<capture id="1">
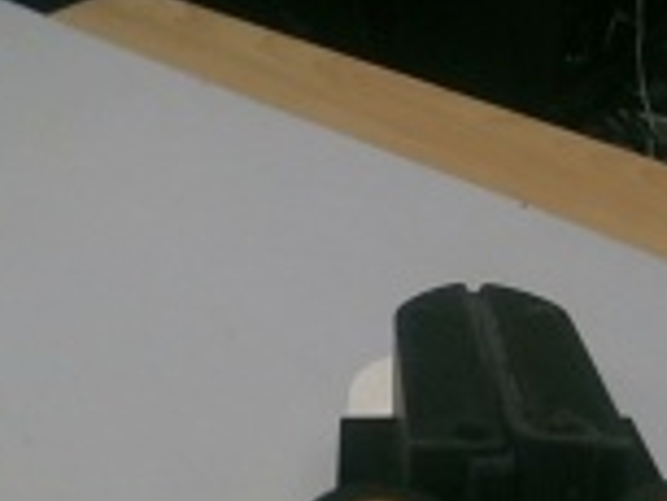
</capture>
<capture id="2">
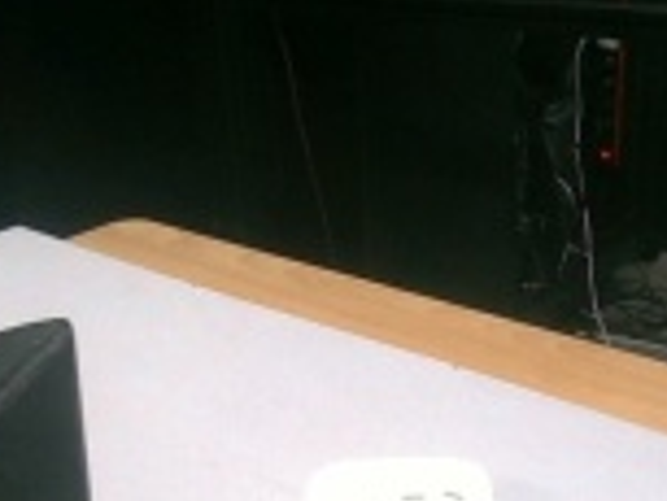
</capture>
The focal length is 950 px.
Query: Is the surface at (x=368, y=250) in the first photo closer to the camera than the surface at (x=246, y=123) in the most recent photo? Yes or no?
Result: yes
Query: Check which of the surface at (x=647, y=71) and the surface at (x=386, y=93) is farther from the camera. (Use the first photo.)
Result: the surface at (x=647, y=71)
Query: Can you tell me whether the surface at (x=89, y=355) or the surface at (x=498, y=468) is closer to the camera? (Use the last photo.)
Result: the surface at (x=498, y=468)
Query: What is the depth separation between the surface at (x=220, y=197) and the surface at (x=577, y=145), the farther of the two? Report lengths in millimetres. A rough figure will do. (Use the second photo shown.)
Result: 489mm
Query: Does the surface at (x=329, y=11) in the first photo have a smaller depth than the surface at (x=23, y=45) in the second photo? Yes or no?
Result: no
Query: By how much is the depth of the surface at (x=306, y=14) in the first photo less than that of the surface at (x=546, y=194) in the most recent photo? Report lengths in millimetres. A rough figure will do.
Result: 440mm
